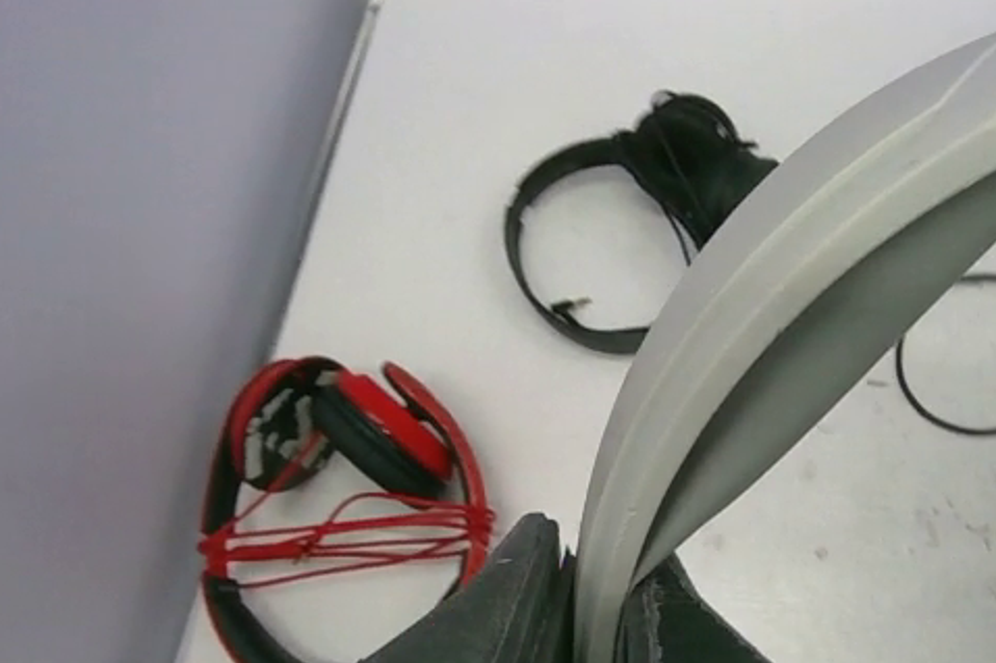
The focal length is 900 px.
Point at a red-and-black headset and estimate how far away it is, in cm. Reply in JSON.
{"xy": [312, 410], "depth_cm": 49.6}
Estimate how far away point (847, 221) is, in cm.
9.2
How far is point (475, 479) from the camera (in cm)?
50.6
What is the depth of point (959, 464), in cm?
51.2
